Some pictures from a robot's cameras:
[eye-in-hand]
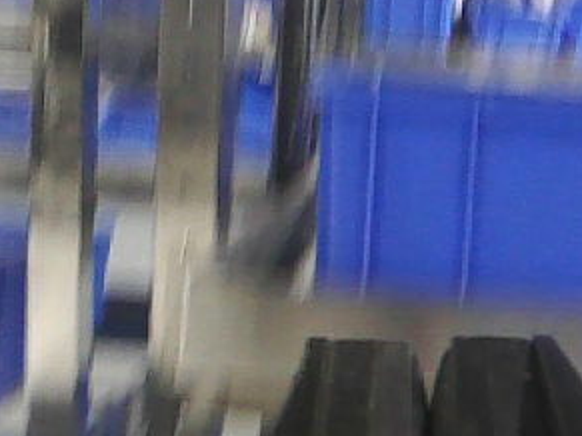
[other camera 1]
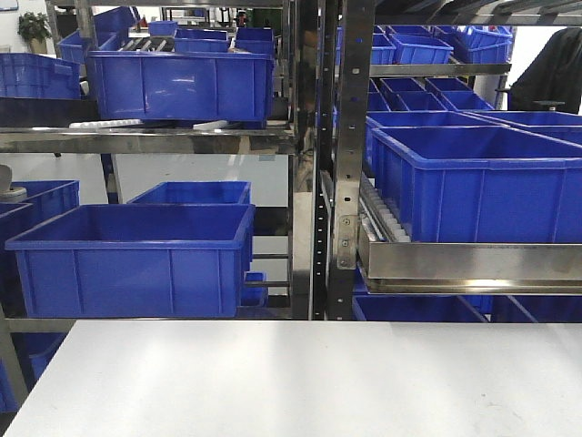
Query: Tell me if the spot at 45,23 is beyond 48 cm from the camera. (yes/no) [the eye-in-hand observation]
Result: yes
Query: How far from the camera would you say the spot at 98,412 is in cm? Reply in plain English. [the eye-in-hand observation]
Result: Along the camera's viewing axis, the spot at 98,412 is 87.9 cm out.
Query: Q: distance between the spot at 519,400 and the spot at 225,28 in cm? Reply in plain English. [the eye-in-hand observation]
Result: The segment joining the spot at 519,400 and the spot at 225,28 has a length of 66.7 cm.
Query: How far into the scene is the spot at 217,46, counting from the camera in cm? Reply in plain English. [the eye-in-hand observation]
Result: From the lens, the spot at 217,46 is about 74.6 cm away.
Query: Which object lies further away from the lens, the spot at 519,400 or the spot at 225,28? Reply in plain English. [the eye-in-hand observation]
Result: Between the spot at 225,28 and the spot at 519,400, the one that lies farther from the camera is the spot at 225,28.
